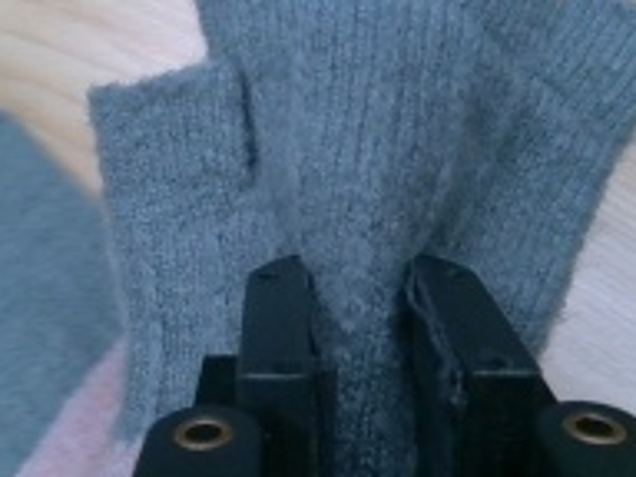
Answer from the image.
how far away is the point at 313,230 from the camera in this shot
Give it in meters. 0.112 m
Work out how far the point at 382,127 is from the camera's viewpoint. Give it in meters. 0.112 m
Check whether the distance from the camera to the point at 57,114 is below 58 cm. Yes
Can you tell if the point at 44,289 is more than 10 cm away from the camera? Yes
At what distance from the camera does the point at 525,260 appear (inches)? 5.5 in
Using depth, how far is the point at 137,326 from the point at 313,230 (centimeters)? 5.3 cm
